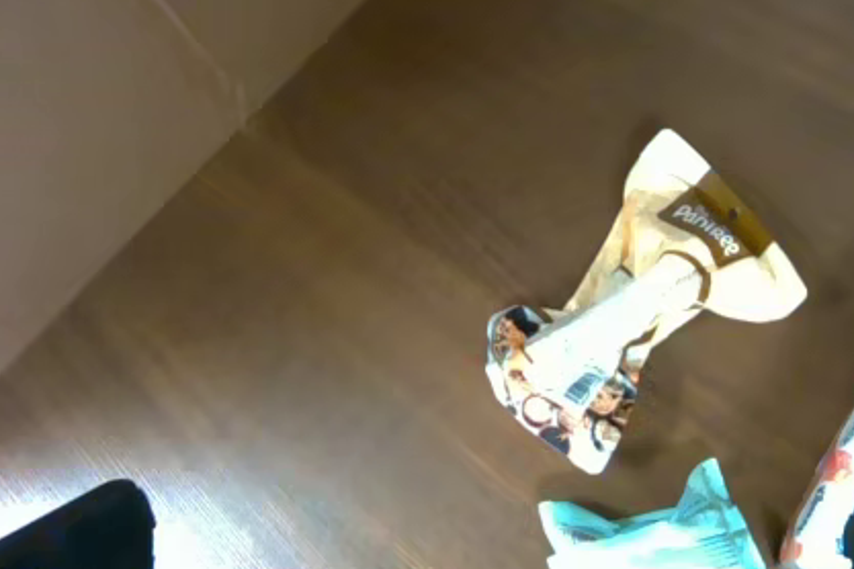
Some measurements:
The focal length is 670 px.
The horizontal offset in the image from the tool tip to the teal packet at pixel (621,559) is 5.4 cm to the right.
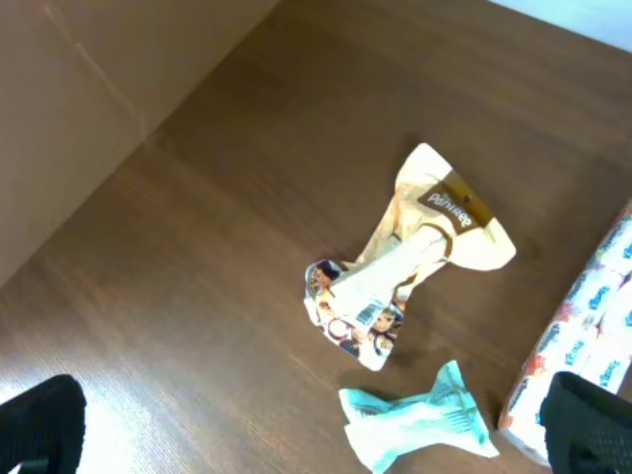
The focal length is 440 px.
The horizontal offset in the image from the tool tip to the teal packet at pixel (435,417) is 8.7 cm to the right.
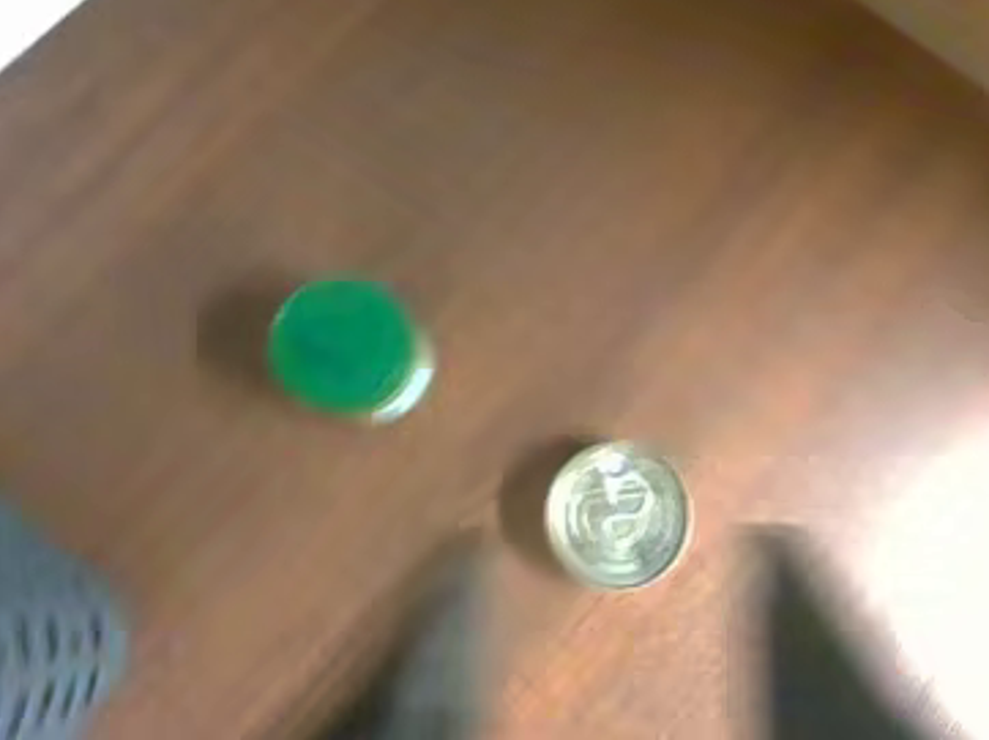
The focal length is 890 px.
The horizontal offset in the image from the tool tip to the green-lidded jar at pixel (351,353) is 13.5 cm to the left.
